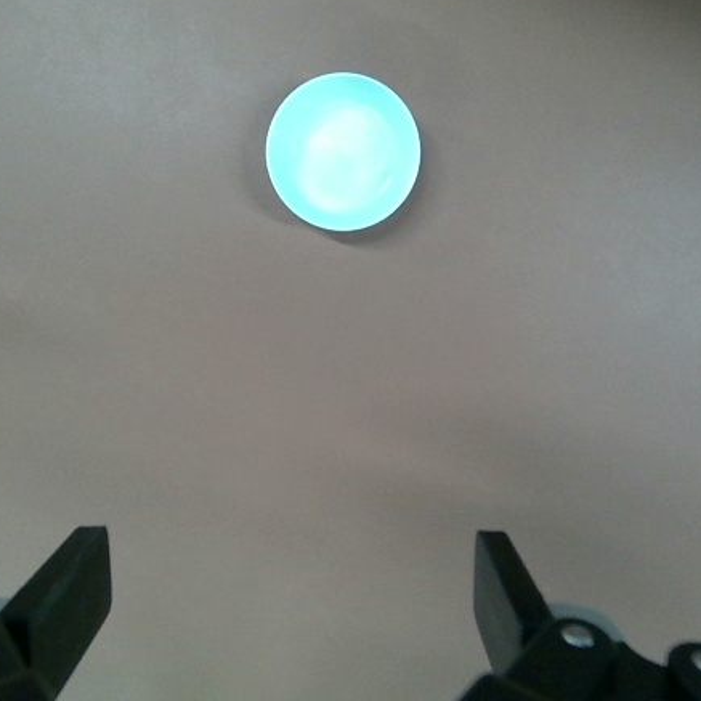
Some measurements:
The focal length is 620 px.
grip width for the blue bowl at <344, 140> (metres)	0.12
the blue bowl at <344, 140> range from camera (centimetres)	52
